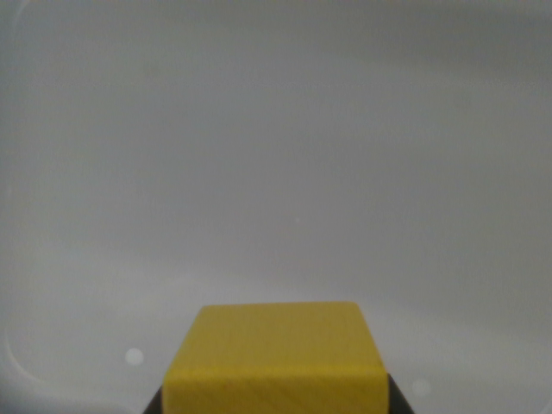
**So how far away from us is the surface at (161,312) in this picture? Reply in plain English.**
From where the picture was taken, the surface at (161,312) is about 44.4 cm away.

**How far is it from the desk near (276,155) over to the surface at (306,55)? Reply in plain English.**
From the desk near (276,155) to the surface at (306,55) it is 8.0 cm.

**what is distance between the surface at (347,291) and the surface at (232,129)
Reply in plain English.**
The distance of the surface at (347,291) from the surface at (232,129) is about 16.2 cm.

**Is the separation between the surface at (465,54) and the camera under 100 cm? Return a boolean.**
True

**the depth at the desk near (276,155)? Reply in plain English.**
The desk near (276,155) lies at roughly 42.2 cm from the camera.

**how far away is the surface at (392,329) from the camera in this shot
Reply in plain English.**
The surface at (392,329) appears at a camera distance of 43.8 cm.

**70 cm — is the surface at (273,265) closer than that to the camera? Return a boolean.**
True

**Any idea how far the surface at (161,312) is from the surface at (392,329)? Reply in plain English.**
The estimated distance from the surface at (392,329) to the surface at (161,312) is 19.3 cm.

